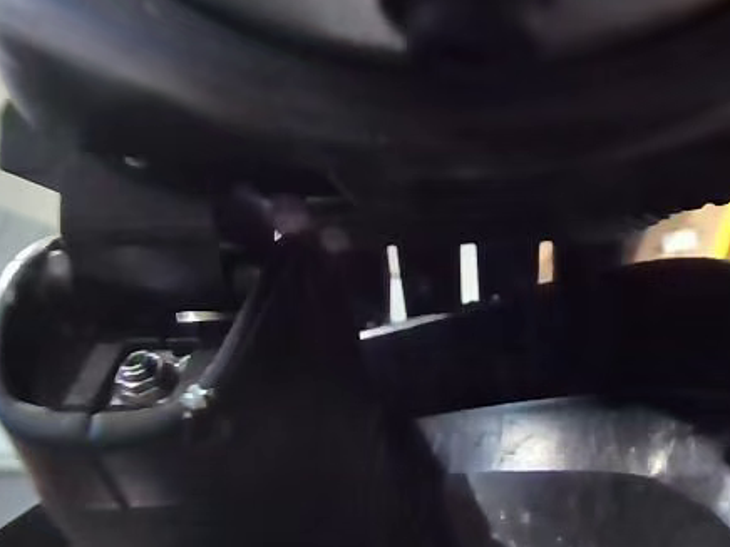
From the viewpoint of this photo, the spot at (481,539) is 0.10 m away.
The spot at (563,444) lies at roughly 0.11 m from the camera.
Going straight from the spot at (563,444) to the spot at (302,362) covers 0.07 m.
